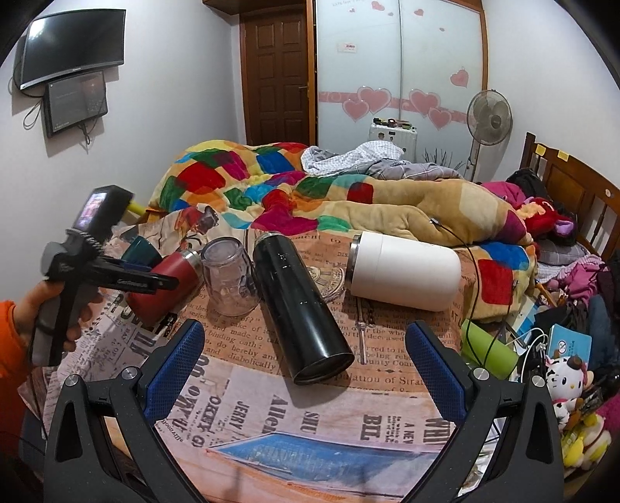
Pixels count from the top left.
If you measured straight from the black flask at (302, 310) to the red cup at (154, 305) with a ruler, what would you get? roughly 0.201m
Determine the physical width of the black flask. roughly 0.058m
